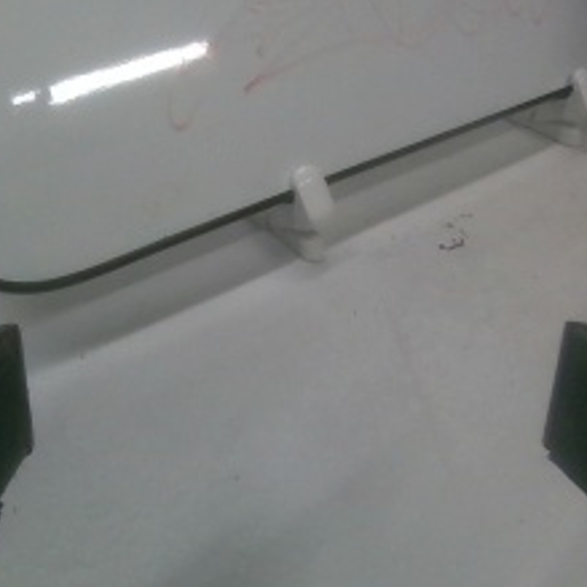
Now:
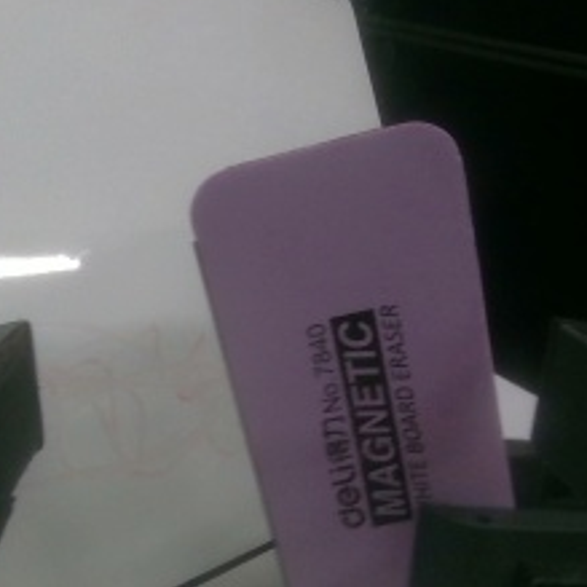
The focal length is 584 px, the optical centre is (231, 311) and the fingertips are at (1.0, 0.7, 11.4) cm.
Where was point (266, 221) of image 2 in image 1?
out of view
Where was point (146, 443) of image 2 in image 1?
[406, 20]
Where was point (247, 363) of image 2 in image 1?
out of view
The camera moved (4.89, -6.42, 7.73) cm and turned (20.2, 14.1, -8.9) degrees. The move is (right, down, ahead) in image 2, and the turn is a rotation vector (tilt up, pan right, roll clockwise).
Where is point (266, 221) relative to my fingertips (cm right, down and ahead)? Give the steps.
In image 1: out of view, so can't triangulate
Depth ~ 10.7 cm
Right of the camera = (x - centre x) * depth / focal length = (266 - 231) * 10.7 / 584 = 0.6 cm
Down from the camera = (y - centre y) * depth / focal length = (221 - 311) * 10.7 / 584 = -1.6 cm
From the fingertips = (right, down, depth) - fingertips = (0.6, -1.6, 10.7) - (1.0, 0.7, 11.4) = (-0.4, -2.3, -0.7) cm
Is that point where the fingertips would close? no
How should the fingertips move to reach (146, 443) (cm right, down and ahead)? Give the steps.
In image 1: (406, 20)
Lens distortion: small
Corrected for the turn = (406, 20) rotated by (-20.2, -14.1, 8.9) degrees = (270, 269)
Shift in y = 269 - 443 = -174 px
Pixels from centre = 269 - 311 = -42 px
Depth = (focal length * move down - pixels from centre * move ahead) / shift = (584 * (-6.42) - (-42) * 7.73) / (-174) = (-3749.28 - (-324.66)) / (-174) = -3424.62 / (-174) = 19.7 cm
Right of the camera = (x - centre x) * depth / focal length = (146 - 231) * 19.7 / 584 = -2.9 cm
Down from the camera = (y - centre y) * depth / focal length = (443 - 311) * 19.7 / 584 = 4.5 cm
From the fingertips = (right, down, depth) - fingertips = (-2.9, 4.5, 19.7) - (1.0, 0.7, 11.4) = (-3.9, 3.8, 8.3) cm
Is that point where the fingertips would close? no
